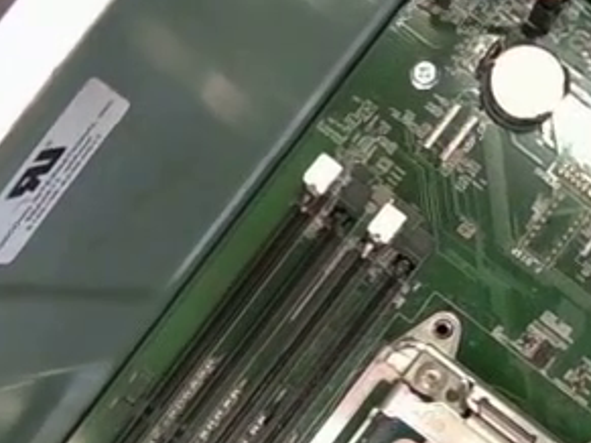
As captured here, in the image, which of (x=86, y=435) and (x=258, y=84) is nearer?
(x=258, y=84)

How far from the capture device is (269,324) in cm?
21.7

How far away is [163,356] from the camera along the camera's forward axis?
0.222 meters

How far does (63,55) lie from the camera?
7.5cm

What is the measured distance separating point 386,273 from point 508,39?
7.3 cm

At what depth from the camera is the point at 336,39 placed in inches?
7.90

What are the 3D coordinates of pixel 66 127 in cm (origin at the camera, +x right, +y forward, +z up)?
(-2.9, 10.9, 1.2)

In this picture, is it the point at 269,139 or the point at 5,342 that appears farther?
the point at 269,139

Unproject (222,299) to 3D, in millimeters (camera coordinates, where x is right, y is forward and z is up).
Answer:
(-19, 218, -21)

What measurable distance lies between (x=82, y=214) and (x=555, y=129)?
5.41 inches

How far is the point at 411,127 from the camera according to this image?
0.222 m

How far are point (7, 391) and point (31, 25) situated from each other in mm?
107

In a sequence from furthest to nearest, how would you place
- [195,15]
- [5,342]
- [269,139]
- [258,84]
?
[269,139] → [258,84] → [5,342] → [195,15]

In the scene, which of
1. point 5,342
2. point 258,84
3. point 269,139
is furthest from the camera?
point 269,139

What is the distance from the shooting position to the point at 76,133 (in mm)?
113

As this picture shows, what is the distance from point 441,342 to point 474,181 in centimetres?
4.5

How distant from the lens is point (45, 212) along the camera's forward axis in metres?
0.120

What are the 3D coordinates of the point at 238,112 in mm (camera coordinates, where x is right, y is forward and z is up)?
(-11, 170, 22)

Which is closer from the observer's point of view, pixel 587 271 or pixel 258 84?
pixel 258 84

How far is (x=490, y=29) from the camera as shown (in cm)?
22.3

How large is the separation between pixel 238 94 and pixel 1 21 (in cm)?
8.9

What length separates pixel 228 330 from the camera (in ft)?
0.715

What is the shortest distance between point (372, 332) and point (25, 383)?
89 mm
